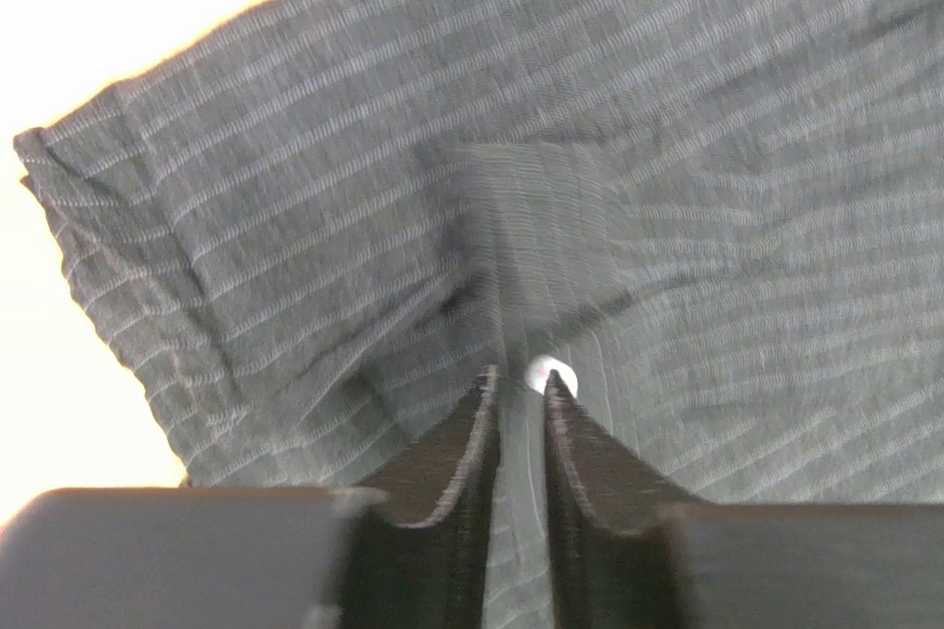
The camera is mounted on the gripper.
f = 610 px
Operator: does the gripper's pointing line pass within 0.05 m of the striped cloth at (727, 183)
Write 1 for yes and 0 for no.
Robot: 0
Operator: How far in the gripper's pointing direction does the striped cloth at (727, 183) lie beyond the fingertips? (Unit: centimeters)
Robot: 8.0 cm
